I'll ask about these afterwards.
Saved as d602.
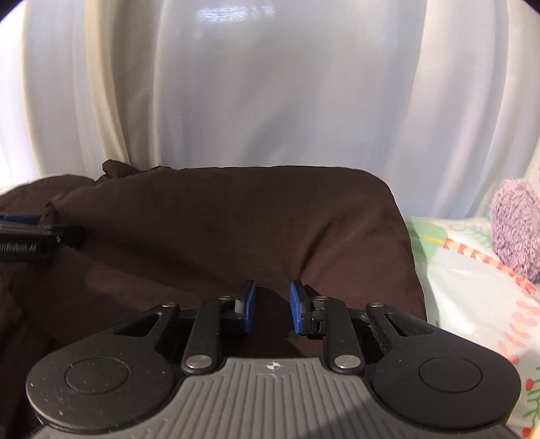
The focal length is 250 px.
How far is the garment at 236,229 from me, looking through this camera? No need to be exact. That's 185 mm.
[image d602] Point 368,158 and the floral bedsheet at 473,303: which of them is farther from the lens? point 368,158
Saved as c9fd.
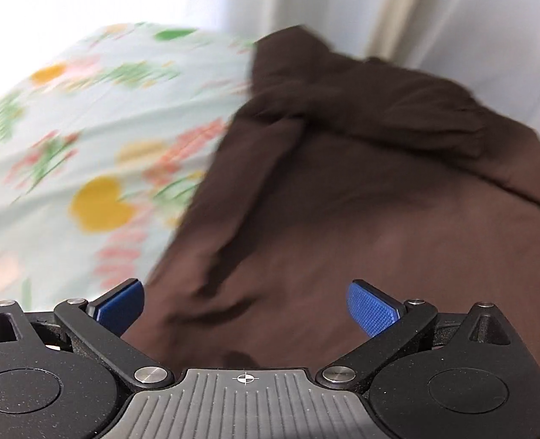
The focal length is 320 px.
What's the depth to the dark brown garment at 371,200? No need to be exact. About 302 mm from the camera.
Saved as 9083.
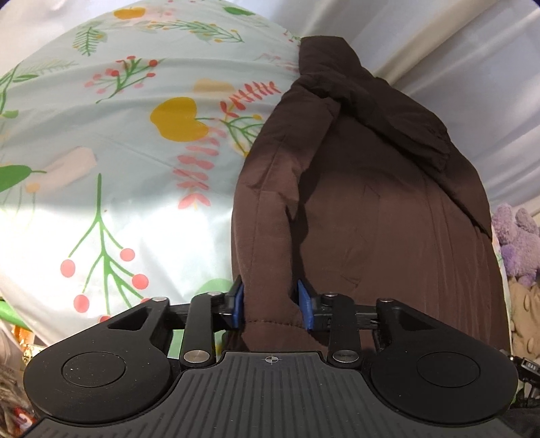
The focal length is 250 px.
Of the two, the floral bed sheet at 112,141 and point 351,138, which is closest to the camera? The floral bed sheet at 112,141.
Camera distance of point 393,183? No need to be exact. Point 393,183 sits about 330 mm away.
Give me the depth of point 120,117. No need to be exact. Its depth is about 208 mm.
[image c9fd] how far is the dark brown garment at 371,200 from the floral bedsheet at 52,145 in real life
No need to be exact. 363 mm or so.
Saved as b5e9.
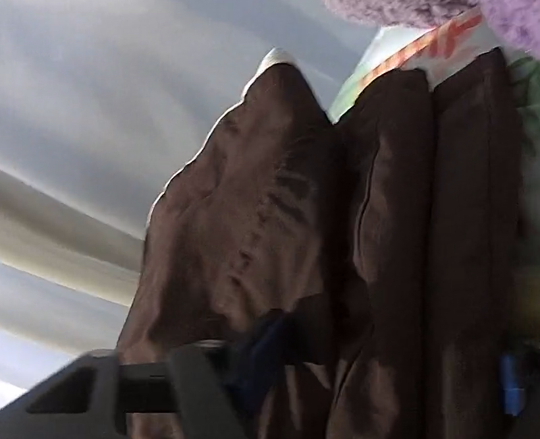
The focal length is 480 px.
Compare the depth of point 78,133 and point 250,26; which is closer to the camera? Point 250,26, I think.
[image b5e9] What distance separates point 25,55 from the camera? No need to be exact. The depth is 483 mm.
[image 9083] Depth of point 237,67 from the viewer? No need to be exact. It's about 323 mm away.
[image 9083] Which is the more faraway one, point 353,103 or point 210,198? Point 353,103 is the farther one.
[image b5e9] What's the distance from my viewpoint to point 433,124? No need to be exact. Somewhere near 150 mm.
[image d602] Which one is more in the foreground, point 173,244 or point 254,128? The nearer one is point 173,244.
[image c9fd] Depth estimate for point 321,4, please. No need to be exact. 522 mm or so.
